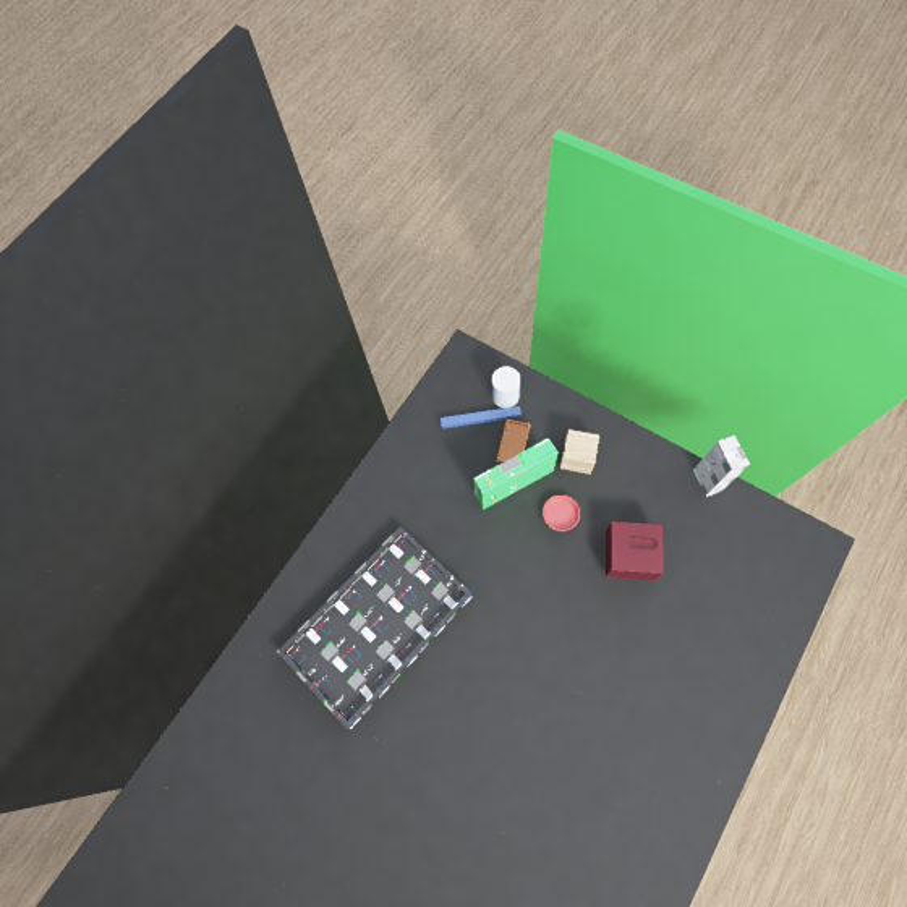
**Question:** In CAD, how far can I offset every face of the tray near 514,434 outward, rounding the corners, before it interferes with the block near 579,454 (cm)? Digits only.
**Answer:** 5.9

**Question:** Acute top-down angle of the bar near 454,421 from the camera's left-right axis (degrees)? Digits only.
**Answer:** 8

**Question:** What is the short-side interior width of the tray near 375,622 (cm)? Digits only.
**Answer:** 13.2

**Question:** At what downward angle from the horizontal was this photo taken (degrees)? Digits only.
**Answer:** 68

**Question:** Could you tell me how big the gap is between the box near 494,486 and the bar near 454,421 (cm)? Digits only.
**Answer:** 7.9

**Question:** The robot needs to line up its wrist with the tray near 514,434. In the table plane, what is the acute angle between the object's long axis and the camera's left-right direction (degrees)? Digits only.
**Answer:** 76

